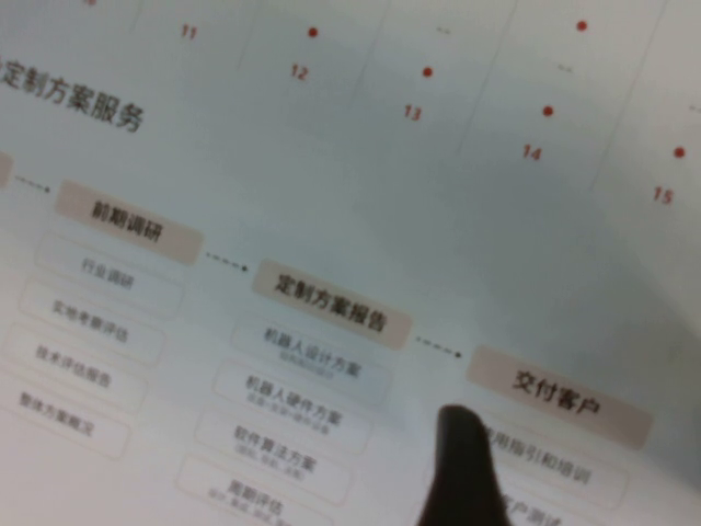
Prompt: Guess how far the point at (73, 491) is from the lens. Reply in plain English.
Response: 15.1 cm or so.

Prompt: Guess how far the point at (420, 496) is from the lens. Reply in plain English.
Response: 13.5 cm or so.

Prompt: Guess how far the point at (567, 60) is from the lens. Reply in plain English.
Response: 13.4 cm or so.

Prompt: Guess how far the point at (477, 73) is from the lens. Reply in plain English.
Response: 13.8 cm or so.

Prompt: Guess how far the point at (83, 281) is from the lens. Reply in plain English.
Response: 15.1 cm or so.

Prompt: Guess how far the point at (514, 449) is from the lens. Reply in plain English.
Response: 13.2 cm or so.

